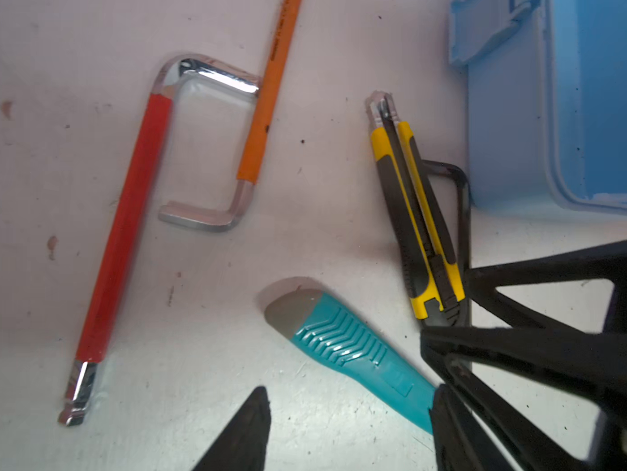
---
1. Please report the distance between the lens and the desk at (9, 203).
The desk at (9, 203) appears at a camera distance of 15.9 cm.
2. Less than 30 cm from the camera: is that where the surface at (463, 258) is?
Yep
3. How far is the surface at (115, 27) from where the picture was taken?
The image puts the surface at (115, 27) at a depth of 17.4 cm.
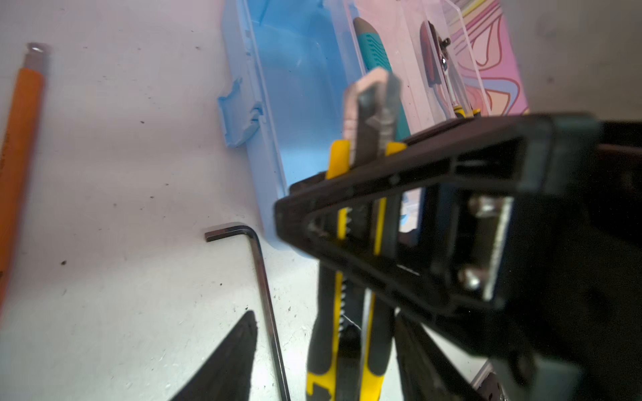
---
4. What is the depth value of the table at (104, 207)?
The camera sees the table at (104, 207) at a depth of 16.6 cm.
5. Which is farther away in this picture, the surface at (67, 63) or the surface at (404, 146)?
From the camera's viewpoint, the farther of the surface at (67, 63) and the surface at (404, 146) is the surface at (67, 63).
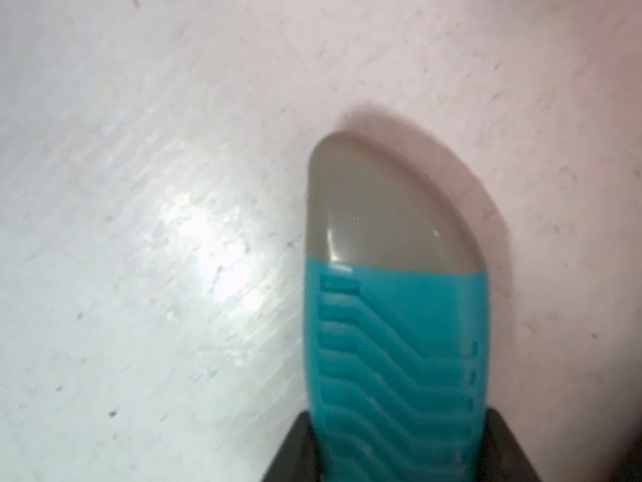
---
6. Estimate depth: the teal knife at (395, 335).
From the lens, the teal knife at (395, 335) is about 7.9 cm away.
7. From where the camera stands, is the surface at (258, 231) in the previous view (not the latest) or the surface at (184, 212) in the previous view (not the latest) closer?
Between the surface at (258, 231) in the previous view (not the latest) and the surface at (184, 212) in the previous view (not the latest), the one more in the foreground is the surface at (184, 212) in the previous view (not the latest).
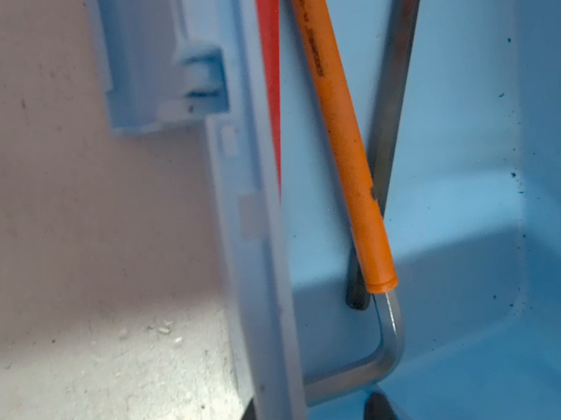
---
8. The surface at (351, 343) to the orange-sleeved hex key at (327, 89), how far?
Going straight from the surface at (351, 343) to the orange-sleeved hex key at (327, 89) covers 8.9 cm.
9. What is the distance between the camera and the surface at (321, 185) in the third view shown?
Relative to the camera, the surface at (321, 185) in the third view shown sits at a depth of 7.9 cm.
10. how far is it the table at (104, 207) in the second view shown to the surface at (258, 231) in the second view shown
The vector from the table at (104, 207) in the second view shown to the surface at (258, 231) in the second view shown has a length of 11.7 cm.
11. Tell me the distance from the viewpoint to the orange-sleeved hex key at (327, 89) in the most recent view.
From where the picture was taken, the orange-sleeved hex key at (327, 89) in the most recent view is about 12.9 cm away.
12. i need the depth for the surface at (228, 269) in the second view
The surface at (228, 269) in the second view lies at roughly 20.3 cm from the camera.
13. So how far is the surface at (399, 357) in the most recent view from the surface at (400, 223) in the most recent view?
distance from the surface at (399, 357) in the most recent view to the surface at (400, 223) in the most recent view is roughly 4.9 cm
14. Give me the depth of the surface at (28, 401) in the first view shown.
The surface at (28, 401) in the first view shown has a depth from the camera of 15.5 cm.
